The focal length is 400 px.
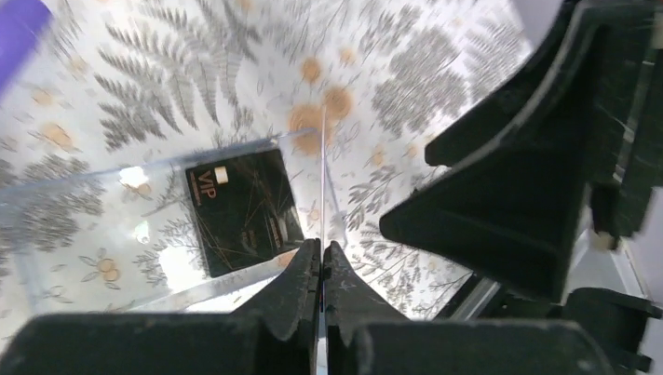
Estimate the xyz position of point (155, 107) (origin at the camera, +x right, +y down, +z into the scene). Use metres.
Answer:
(-0.132, -0.060, 0.299)

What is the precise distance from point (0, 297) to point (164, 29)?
0.215m

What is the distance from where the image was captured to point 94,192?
0.273m

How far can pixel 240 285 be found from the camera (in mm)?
318

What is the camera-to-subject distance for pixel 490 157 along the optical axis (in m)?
0.148

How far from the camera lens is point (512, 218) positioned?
0.503ft

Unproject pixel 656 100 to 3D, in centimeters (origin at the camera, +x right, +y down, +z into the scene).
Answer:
(10.3, -2.7, 12.8)

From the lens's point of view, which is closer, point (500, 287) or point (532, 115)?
point (532, 115)

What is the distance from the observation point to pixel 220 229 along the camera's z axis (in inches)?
12.20

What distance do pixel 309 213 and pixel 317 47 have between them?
0.156 meters

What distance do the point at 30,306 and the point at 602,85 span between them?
32.0 cm

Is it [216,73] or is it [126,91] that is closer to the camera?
[126,91]

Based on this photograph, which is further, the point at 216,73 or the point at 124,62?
the point at 216,73

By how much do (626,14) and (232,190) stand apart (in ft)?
0.867

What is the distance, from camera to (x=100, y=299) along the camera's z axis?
26.8 cm

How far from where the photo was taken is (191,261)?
11.84 inches

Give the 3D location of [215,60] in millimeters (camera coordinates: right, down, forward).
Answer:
(-94, -104, 326)

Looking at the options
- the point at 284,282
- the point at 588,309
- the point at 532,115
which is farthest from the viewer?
the point at 588,309

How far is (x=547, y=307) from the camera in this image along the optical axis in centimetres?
41.9

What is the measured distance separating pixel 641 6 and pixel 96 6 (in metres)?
0.317

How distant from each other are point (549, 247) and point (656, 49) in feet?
0.232

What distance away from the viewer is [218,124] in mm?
322

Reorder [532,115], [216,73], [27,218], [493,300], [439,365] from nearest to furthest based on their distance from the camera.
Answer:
1. [439,365]
2. [532,115]
3. [27,218]
4. [216,73]
5. [493,300]
